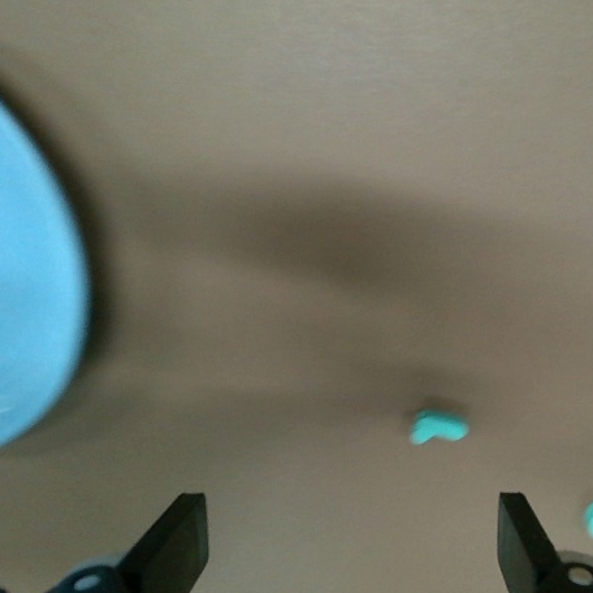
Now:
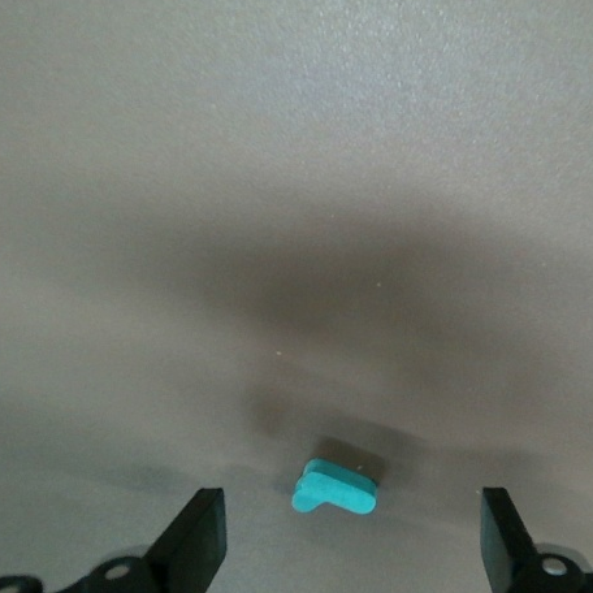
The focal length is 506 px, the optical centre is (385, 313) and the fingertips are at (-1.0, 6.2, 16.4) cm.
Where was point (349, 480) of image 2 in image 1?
[448, 418]
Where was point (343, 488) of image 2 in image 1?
[445, 424]
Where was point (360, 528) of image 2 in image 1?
[457, 450]
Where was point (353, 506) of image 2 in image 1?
[453, 435]
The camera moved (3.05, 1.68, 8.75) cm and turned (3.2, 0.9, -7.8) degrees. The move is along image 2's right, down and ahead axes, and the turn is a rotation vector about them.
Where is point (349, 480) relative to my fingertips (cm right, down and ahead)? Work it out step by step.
Match in image 1: (448, 418)
Lens distortion: small
Corrected for the turn = (448, 418) rotated by (-3.2, -0.9, 7.8) degrees = (424, 455)
Shift in x = 424 − 349 = 75 px
Pixels from centre = 424 − 385 = 39 px
Depth = (focal length × move right − pixels from centre × move ahead) ÷ shift = (506 × 3.05 − 39 × 8.75) ÷ 75 = (1543.3 − 341.25) ÷ 75 = 1202.05 ÷ 75 = 16.0 cm
Right of the camera = (x − centre x) × depth ÷ focal length = (349 − 385) × 16.0 ÷ 506 = -1.1 cm
Down from the camera = (y − centre y) × depth ÷ focal length = (480 − 313) × 16.0 ÷ 506 = 5.3 cm
Offset = (right, down, depth) − fingertips = (-1.1, 5.3, 16.0) − (-1.0, 6.2, 16.4) = (-0.1, -0.9, -0.4) cm
Would closing now pinch that exact spot? yes
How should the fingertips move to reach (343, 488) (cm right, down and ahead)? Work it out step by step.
Match in image 1: (445, 424)
Lens distortion: small
Corrected for the turn = (445, 424) rotated by (-3.2, -0.9, 7.8) degrees = (420, 460)
Shift in x = 420 − 343 = 77 px
Pixels from centre = 420 − 385 = 35 px
Depth = (focal length × move right − pixels from centre × move ahead) ÷ shift = (506 × 3.05 − 35 × 8.75) ÷ 77 = (1543.3 − 306.25) ÷ 77 = 1237.05 ÷ 77 = 16.1 cm
Right of the camera = (x − centre x) × depth ÷ focal length = (343 − 385) × 16.1 ÷ 506 = -1.3 cm
Down from the camera = (y − centre y) × depth ÷ focal length = (488 − 313) × 16.1 ÷ 506 = 5.6 cm
Offset = (right, down, depth) − fingertips = (-1.3, 5.6, 16.1) − (-1.0, 6.2, 16.4) = (-0.3, -0.6, -0.3) cm
Would closing now pinch that exact spot? yes
